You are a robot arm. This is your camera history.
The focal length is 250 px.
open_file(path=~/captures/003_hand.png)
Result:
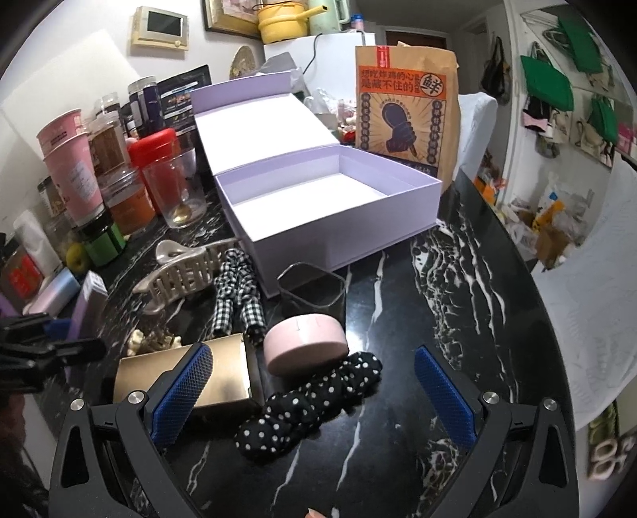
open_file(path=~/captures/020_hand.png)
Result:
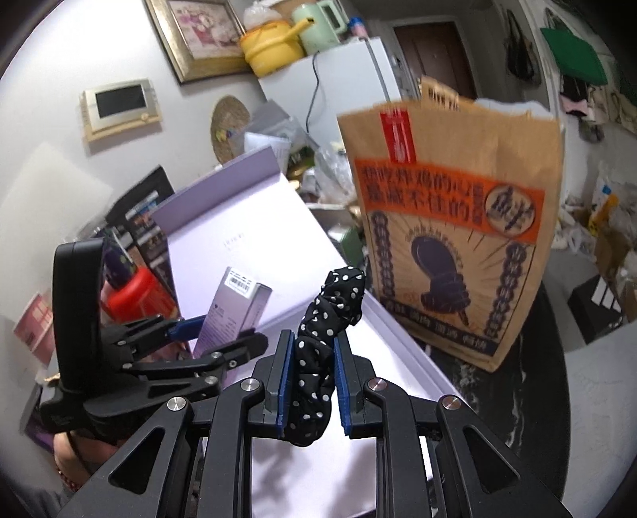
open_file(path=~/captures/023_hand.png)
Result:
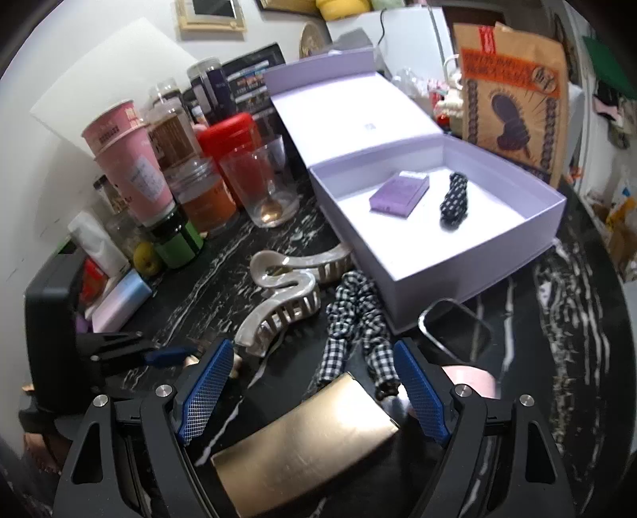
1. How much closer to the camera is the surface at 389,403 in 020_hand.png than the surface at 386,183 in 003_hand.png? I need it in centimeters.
26 centimeters
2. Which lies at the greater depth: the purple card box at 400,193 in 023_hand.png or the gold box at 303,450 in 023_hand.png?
the purple card box
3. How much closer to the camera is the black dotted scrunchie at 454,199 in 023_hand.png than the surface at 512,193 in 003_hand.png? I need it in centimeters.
120 centimeters
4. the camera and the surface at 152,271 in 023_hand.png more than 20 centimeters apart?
yes
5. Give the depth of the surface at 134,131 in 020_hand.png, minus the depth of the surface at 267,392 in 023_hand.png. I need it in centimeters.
27 centimeters
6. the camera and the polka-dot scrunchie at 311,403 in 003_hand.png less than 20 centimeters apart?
yes
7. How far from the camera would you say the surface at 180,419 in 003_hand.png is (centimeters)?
about 7 centimeters
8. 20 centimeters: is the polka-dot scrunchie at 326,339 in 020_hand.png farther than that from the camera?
no
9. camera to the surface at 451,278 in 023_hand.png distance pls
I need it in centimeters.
about 15 centimeters
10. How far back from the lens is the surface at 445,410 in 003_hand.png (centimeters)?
about 7 centimeters
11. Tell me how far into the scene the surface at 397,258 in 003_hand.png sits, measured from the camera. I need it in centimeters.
about 24 centimeters
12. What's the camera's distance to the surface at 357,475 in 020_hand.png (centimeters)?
about 16 centimeters
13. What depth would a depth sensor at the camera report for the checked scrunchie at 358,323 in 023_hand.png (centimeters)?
about 18 centimeters
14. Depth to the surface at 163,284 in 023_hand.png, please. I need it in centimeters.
about 32 centimeters
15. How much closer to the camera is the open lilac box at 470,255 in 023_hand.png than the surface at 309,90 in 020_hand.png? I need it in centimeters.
59 centimeters
